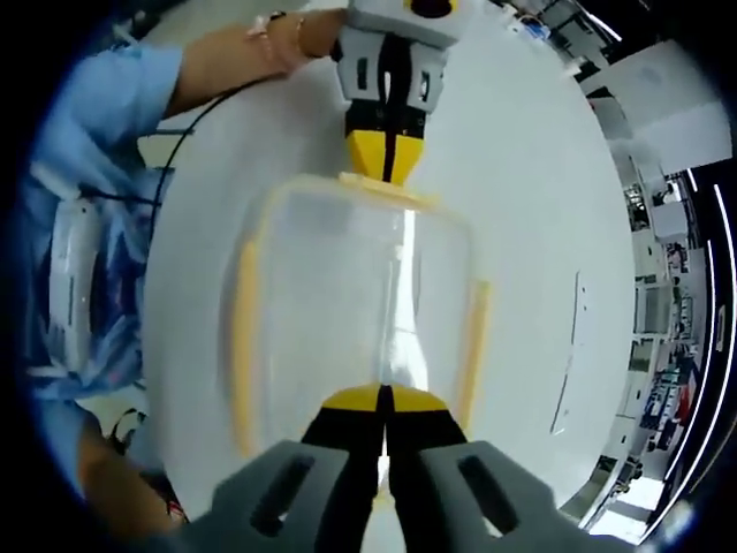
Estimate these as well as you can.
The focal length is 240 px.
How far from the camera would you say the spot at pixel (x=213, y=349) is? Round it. The depth is 15cm.
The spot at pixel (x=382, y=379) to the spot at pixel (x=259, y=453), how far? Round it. Close to 14cm.
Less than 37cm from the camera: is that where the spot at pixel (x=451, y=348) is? Yes
